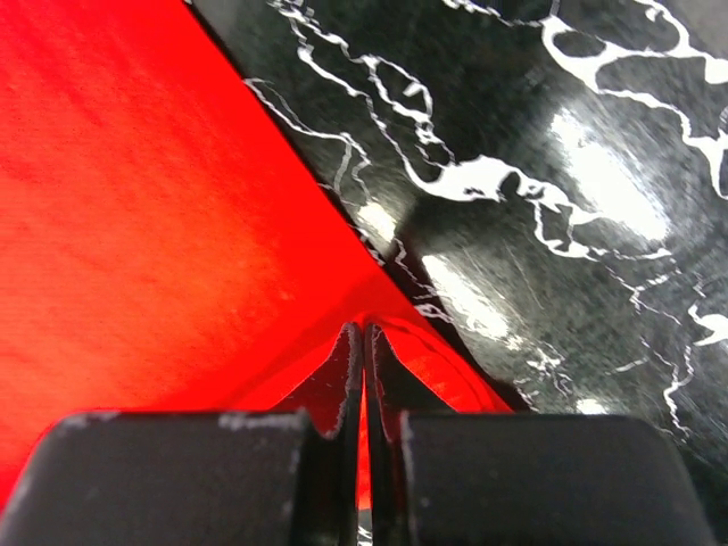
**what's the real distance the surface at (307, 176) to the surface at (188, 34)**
2.4 inches

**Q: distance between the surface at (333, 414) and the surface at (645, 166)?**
4.7 inches

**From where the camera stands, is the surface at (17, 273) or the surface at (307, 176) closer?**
The surface at (307, 176)

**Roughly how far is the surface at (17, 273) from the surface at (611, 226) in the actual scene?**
11.0 inches

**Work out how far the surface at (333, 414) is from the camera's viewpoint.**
3.1 inches

